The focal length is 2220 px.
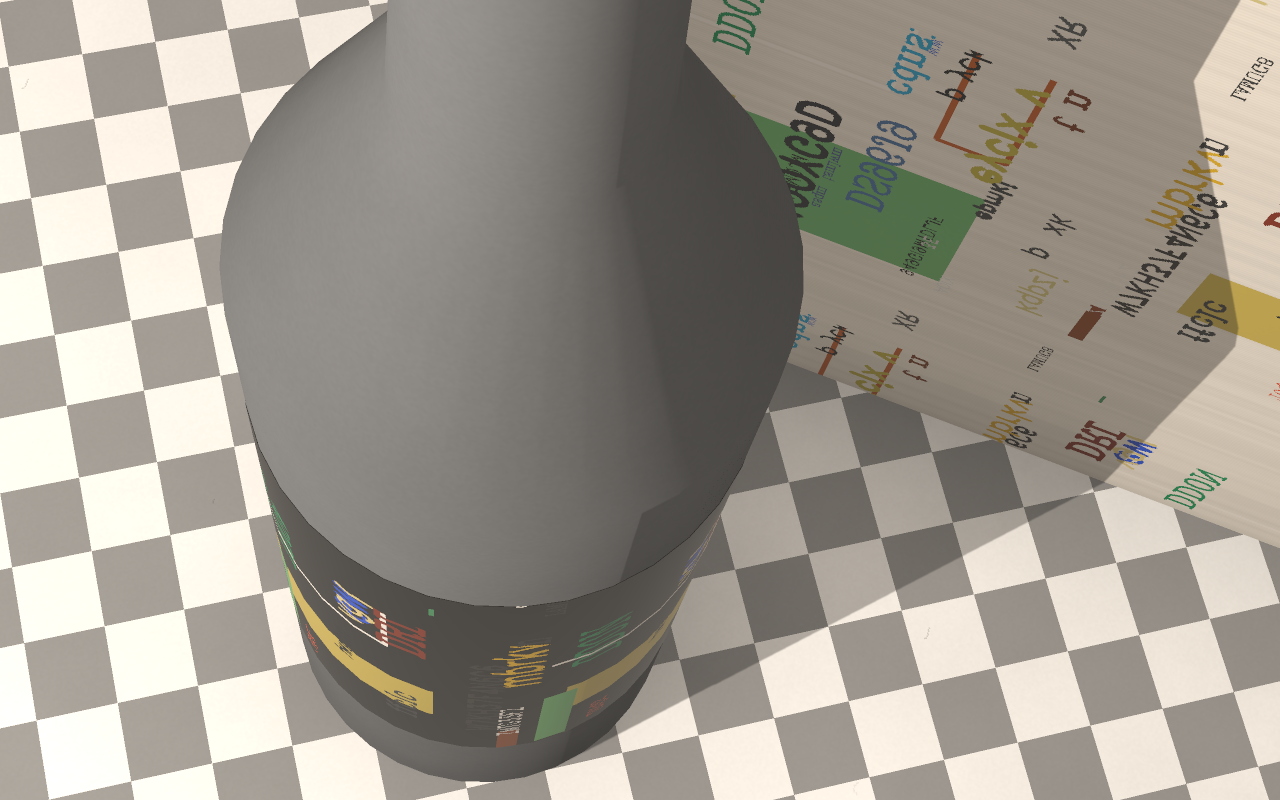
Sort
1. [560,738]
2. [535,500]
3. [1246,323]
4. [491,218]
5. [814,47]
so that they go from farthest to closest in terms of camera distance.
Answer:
[560,738]
[1246,323]
[814,47]
[535,500]
[491,218]

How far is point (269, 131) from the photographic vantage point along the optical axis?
11.09 inches

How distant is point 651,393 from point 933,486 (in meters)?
0.23

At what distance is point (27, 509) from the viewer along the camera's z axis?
461 mm

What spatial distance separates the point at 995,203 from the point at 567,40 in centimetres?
19.7

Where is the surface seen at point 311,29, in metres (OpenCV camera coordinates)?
(-0.075, -0.084, 0.503)

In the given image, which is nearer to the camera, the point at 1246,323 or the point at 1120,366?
the point at 1246,323

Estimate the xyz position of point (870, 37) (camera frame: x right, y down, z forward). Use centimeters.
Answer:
(3.7, -5.8, 35.3)

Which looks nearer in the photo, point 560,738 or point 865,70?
point 865,70

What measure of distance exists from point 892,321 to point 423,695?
0.13 meters

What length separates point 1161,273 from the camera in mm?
389

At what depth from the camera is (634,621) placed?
0.35 metres

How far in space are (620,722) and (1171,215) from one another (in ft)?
0.53

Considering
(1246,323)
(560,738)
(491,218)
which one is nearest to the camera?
(491,218)

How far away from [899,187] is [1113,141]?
50 millimetres

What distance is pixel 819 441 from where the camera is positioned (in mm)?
482

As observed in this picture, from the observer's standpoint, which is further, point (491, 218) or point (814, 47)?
point (814, 47)

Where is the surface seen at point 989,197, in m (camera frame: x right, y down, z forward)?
(0.061, -0.035, 0.387)

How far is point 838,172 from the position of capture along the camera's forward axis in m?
0.40

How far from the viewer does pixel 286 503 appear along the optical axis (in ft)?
1.04

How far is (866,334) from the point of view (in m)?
0.46

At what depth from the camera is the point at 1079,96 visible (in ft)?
1.14

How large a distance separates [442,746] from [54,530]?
0.10m
